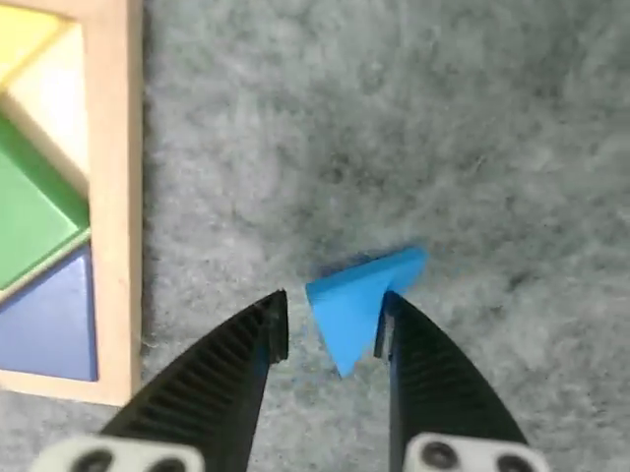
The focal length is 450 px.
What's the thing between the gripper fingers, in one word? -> Block
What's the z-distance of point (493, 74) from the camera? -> The camera is 0.099 meters from point (493, 74).
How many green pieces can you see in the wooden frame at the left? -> There is one green piece in the frame.
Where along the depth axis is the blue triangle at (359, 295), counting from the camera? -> Around 0.116 meters.
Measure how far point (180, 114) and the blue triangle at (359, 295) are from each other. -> Looks like 0.063 meters.
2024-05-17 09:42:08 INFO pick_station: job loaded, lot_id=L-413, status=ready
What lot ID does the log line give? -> The lot ID is L-413.
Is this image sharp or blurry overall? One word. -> Blurry
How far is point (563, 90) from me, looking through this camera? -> It's 0.100 meters away.
